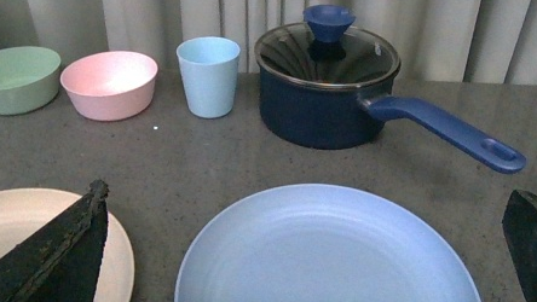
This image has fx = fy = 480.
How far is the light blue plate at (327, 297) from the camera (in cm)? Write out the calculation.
Real span ≈ 22.3 cm
Edges: (177, 282), (473, 282)
Span in pixels = 473 − 177 = 296 px
Depth = focal length × real span / span in pixels = 480 × 22.3 / 296 = 36.2 cm
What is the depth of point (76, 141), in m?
0.561
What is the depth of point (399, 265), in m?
0.405
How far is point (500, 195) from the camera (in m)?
0.491
